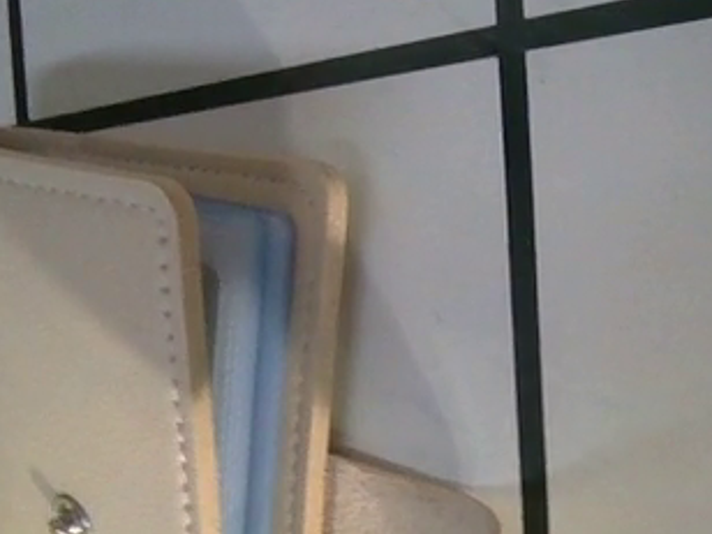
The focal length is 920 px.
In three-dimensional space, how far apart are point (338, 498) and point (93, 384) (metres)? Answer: roughly 0.038 m
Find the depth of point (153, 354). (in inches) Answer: Its depth is about 4.7 in.
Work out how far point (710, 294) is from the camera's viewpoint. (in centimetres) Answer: It's about 10.2 cm away.
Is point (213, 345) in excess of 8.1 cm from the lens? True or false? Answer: True.
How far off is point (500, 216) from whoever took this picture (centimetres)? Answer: Maybe 11.7 cm.
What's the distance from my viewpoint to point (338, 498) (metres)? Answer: Somewhere near 0.133 m.
